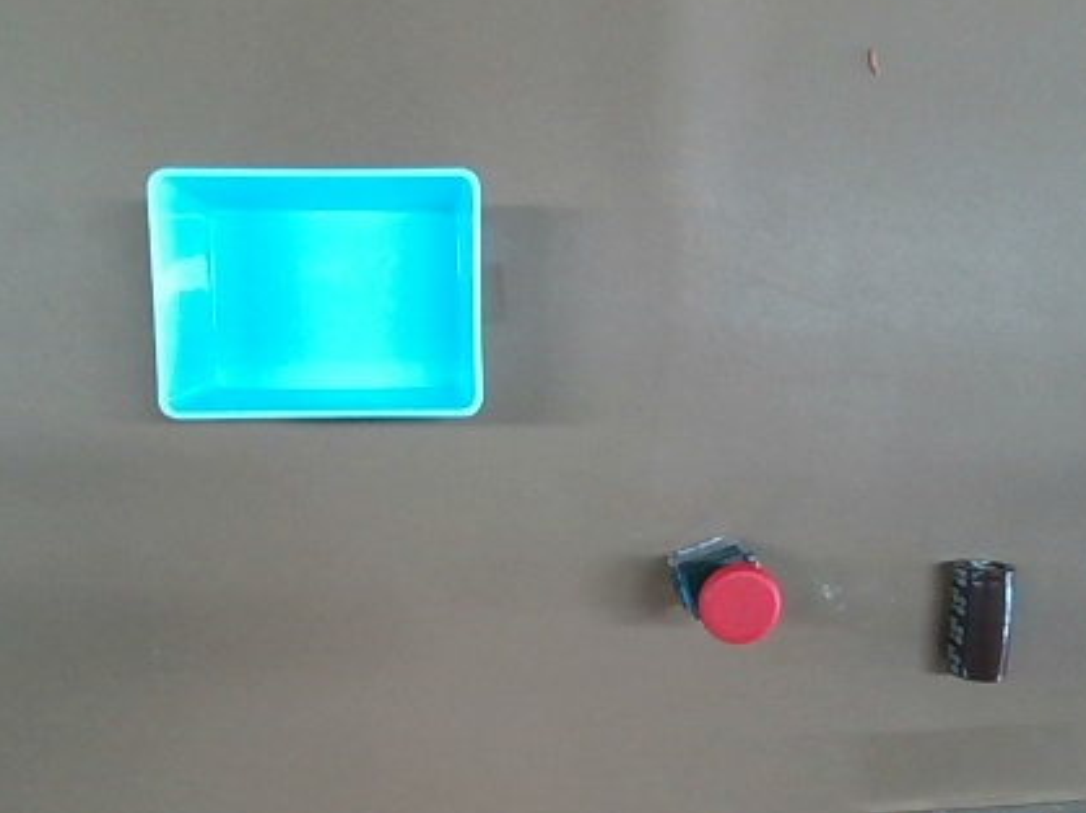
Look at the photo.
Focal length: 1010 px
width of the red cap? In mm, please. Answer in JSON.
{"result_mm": 37}
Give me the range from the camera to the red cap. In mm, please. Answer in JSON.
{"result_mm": 466}
